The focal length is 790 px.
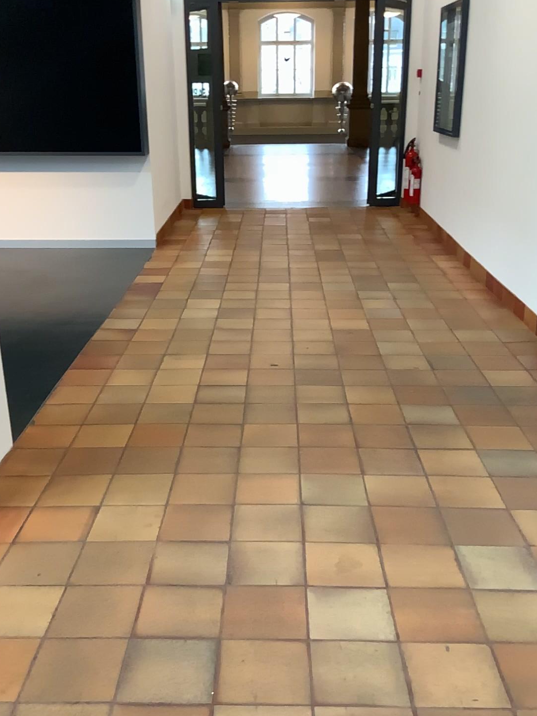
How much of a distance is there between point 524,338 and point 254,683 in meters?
3.26

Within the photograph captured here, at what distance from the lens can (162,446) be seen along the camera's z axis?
3.40m

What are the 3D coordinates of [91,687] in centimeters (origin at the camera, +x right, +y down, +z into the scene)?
(-46, 86, 204)

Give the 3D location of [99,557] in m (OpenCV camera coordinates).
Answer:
(-0.56, 0.66, 2.61)

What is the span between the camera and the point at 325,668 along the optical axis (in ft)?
6.93

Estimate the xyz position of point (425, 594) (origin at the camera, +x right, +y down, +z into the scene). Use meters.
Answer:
(0.48, 0.73, 2.42)

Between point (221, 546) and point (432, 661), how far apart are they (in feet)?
2.73

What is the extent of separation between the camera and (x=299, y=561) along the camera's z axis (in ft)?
8.52

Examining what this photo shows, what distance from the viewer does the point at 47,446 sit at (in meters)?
3.41

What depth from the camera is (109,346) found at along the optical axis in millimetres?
4675

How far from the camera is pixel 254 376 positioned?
13.7 ft

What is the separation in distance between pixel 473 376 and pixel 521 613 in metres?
2.00

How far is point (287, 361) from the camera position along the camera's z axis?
4403 millimetres

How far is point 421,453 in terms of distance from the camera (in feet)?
10.9

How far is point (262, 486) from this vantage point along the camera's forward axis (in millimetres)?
3061
